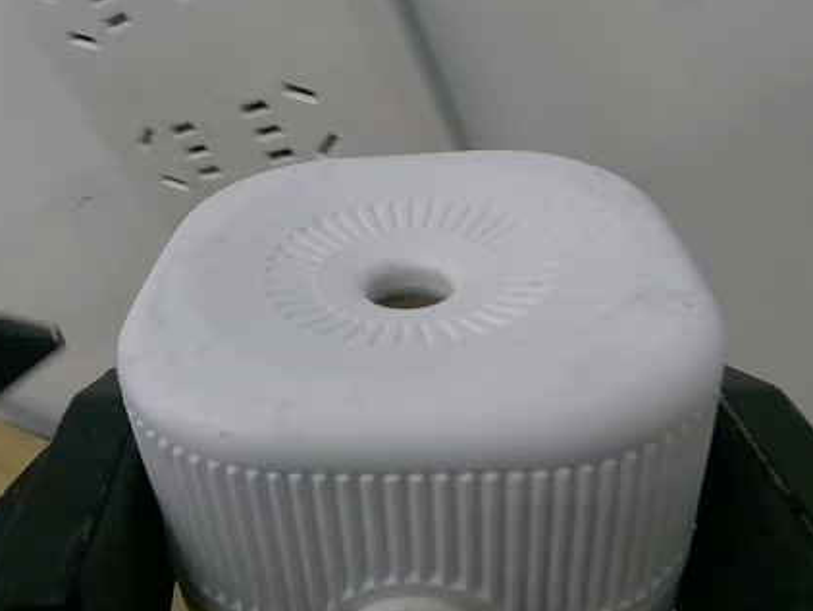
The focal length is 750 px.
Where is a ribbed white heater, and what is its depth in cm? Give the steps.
Location: (422, 380)
Edge pixels: (139, 445), (706, 445)
Span in the image = 706 - 139 = 567 px
Physical span ≈ 4.9 cm
Depth = focal length × physical span / span in the image = 750 × 4.9 / 567 = 6.5 cm
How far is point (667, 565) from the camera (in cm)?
6.8
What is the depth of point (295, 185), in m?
0.096
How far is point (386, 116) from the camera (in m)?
0.164
